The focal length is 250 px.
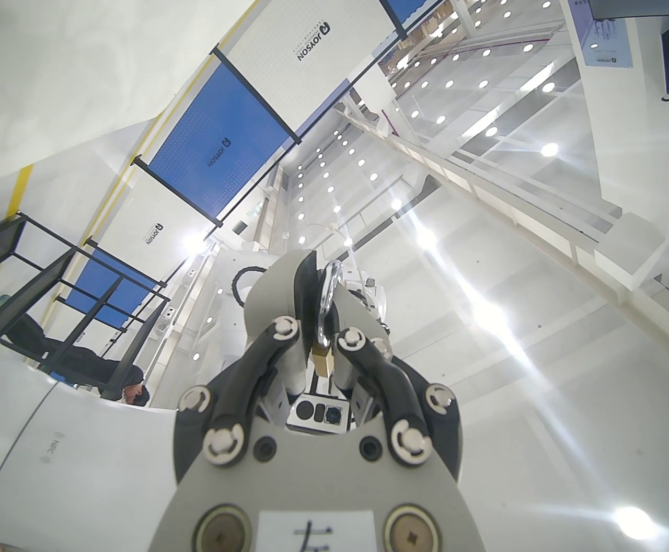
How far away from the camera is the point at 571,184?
5812 millimetres

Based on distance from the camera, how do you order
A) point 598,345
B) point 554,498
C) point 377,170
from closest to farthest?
point 554,498 → point 598,345 → point 377,170

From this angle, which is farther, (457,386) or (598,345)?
(457,386)

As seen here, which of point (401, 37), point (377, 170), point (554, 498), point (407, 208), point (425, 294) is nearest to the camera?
point (401, 37)

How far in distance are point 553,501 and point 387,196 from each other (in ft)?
31.948

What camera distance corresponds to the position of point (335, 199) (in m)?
11.230

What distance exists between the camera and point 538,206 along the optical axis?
6.207m

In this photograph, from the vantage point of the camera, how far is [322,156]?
12.857m

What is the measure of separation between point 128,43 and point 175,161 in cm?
350.1

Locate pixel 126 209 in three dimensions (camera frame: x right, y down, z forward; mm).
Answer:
(-2889, -979, 3526)

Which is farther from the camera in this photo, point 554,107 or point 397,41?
point 554,107

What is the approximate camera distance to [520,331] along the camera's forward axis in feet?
21.136

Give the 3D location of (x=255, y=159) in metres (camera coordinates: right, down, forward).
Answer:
(-0.866, -1.460, 3.084)

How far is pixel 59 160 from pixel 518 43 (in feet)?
44.615

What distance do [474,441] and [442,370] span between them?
1.891 m

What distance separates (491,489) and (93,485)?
8.100 m

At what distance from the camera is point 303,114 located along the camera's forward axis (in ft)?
9.104

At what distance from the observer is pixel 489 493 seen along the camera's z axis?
17.758ft

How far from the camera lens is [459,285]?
768.3 centimetres

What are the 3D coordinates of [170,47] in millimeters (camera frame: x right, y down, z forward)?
(-222, -330, 333)

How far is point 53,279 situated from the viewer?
5.839 ft

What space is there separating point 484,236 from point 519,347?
3.461 m

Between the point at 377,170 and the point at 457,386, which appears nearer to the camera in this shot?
the point at 457,386
